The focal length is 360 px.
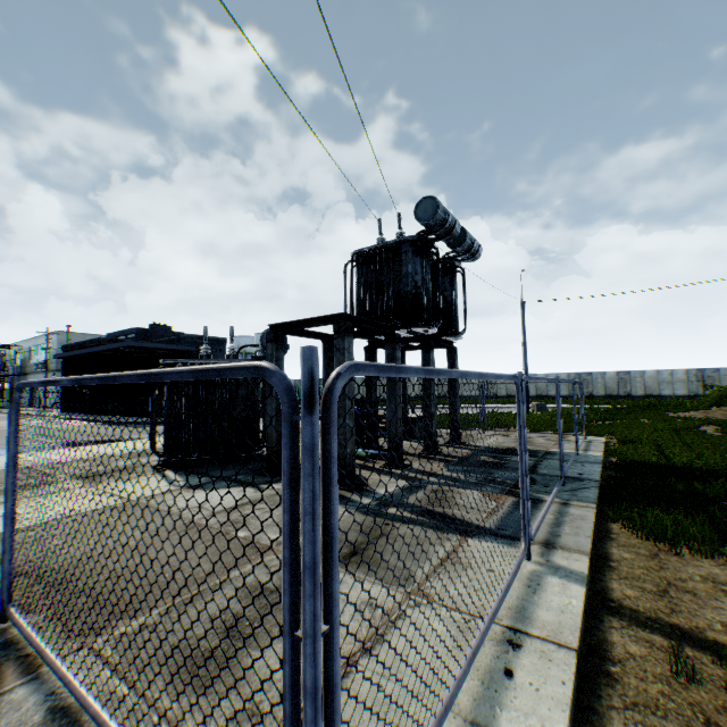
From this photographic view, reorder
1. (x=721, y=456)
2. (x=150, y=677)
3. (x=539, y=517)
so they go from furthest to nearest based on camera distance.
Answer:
(x=721, y=456) → (x=539, y=517) → (x=150, y=677)

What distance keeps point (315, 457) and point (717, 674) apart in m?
3.84

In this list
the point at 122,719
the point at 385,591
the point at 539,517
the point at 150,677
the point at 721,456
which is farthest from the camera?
the point at 721,456

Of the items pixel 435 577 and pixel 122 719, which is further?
pixel 435 577

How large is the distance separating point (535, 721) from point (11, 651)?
395 cm

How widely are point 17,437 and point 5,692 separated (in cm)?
192

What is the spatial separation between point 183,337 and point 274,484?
1160 inches

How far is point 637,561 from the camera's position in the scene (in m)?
4.56

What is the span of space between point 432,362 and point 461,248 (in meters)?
4.30

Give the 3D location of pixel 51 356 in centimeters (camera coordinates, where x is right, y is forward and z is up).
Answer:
(-4069, 4744, 96)

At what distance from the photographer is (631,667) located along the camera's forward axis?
287 centimetres

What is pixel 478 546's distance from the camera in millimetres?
4660

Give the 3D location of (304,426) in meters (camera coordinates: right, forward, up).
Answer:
(-0.21, 1.31, -0.23)

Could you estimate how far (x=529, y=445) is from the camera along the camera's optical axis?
12258mm

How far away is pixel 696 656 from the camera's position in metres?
2.98

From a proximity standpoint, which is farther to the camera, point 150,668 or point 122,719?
point 150,668

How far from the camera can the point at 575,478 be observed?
791 centimetres

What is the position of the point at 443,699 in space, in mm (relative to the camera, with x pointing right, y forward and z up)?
(482, 2186, -2018)

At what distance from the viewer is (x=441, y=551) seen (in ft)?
14.9

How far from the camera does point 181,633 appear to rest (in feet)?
10.2

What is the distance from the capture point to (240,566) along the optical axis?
168 inches

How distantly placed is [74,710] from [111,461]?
10131mm

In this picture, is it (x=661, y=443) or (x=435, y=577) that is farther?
(x=661, y=443)
